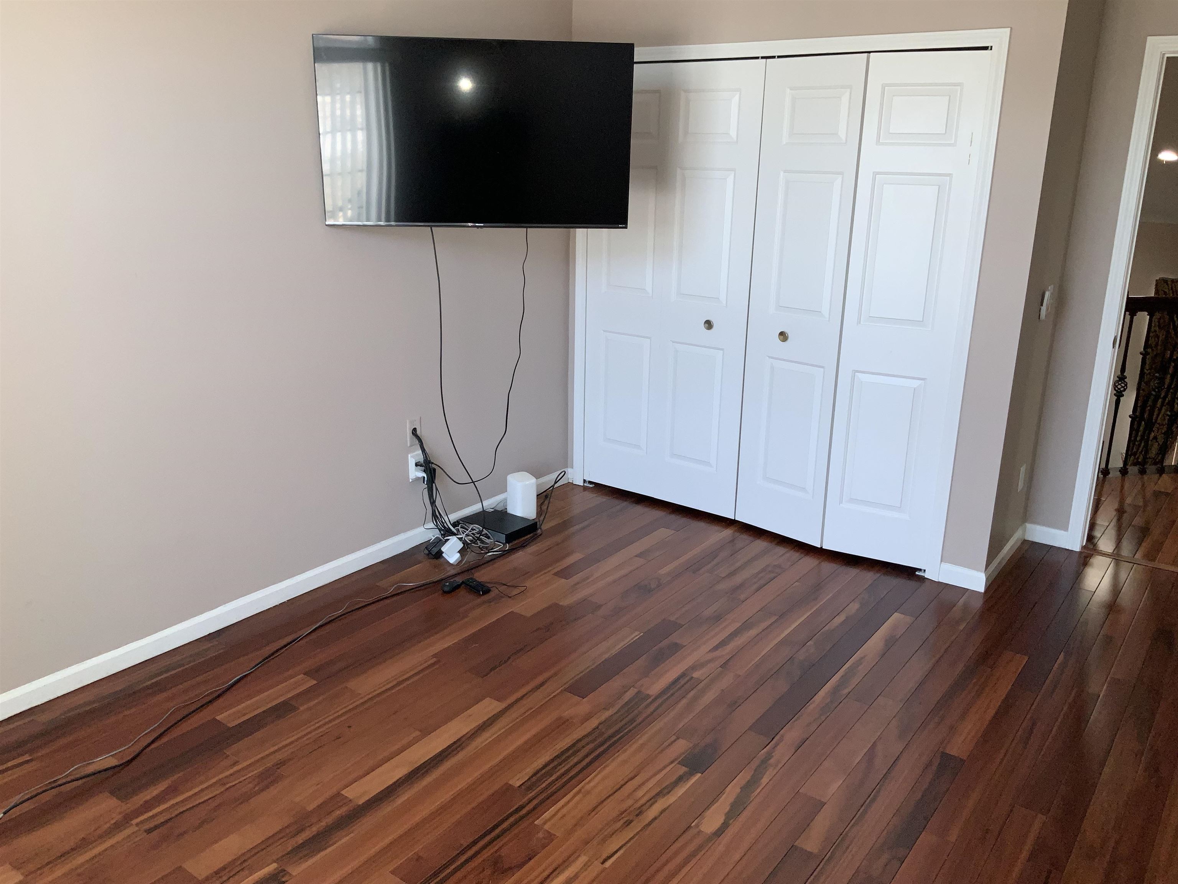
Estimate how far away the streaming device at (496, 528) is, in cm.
453.2
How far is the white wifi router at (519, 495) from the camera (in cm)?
469.7
